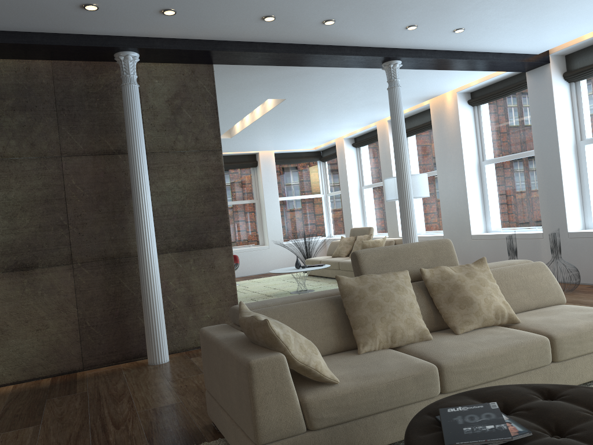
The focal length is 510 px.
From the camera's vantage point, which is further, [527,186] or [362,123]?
[362,123]

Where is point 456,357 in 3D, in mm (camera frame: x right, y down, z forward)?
(836, 709, 2691)

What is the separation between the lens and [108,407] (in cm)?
364

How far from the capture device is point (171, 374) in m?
4.34

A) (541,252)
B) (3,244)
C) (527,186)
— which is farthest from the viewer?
(527,186)

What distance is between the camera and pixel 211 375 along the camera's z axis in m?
2.91

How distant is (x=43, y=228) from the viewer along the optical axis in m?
4.69

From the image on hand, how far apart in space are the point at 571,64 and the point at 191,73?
16.2 feet

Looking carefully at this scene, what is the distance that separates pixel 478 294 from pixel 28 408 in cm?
333

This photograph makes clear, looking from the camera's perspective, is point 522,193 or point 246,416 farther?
point 522,193

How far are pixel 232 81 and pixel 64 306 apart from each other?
3.32 metres

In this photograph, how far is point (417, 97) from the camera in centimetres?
837

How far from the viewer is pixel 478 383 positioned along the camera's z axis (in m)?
2.70

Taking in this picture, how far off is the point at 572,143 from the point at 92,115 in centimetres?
590

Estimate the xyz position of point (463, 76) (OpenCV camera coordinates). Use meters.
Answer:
(2.39, -2.09, 7.36)

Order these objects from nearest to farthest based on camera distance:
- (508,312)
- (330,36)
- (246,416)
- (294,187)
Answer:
(246,416) → (508,312) → (330,36) → (294,187)

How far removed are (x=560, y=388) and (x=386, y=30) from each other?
4.00 m

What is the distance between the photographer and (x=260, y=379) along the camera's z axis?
7.36ft

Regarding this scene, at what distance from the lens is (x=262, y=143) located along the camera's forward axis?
448 inches

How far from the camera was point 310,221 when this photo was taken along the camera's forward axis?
13.5 meters

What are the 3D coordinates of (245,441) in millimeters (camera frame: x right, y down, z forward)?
(-233, 1008, 2361)

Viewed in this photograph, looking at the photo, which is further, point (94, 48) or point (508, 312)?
point (94, 48)

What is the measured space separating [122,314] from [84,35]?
2568 millimetres
